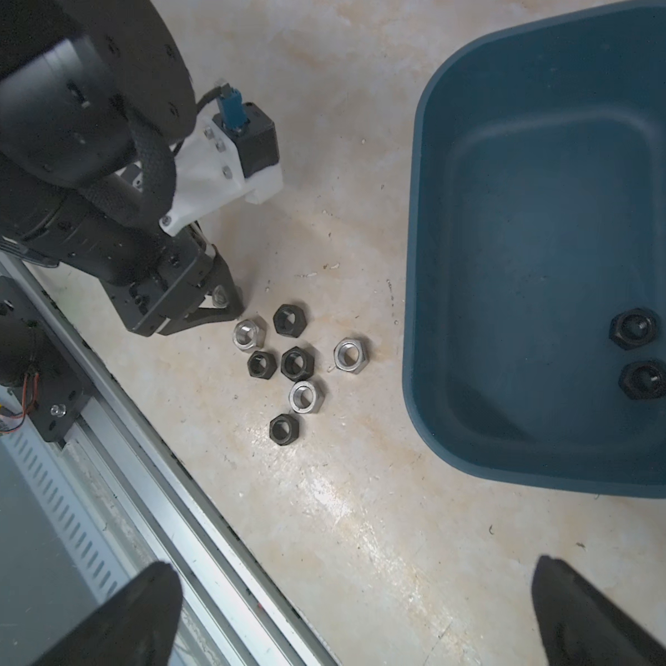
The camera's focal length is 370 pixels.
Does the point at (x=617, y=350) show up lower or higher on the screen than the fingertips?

higher

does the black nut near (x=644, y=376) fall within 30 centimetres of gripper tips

yep

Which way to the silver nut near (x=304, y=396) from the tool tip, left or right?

left

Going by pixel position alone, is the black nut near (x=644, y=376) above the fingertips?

yep

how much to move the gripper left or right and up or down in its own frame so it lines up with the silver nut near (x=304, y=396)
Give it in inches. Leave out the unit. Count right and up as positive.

(-1.8, -2.9)

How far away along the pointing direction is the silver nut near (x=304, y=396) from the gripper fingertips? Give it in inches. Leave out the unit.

7.5

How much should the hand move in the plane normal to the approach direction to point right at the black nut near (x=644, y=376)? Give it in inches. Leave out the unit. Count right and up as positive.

(6.6, -0.8)

